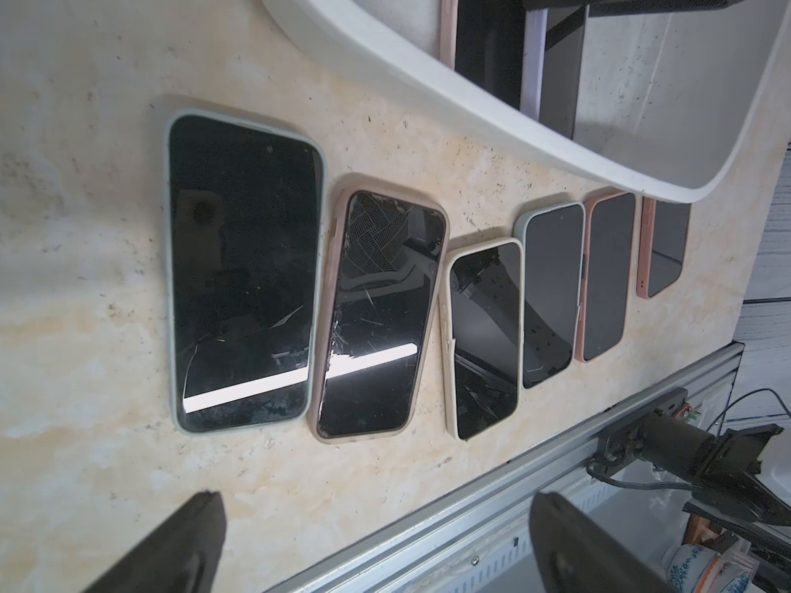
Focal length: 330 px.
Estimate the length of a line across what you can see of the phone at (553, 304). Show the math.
Physical span ≈ 14.6 cm
Edge pixels: (548, 207), (558, 372)
Span in the image = √((558 - 548)² + (372 - 207)²) = 165 px
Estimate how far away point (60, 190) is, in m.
0.136
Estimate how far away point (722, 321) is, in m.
0.500
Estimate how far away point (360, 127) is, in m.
0.187
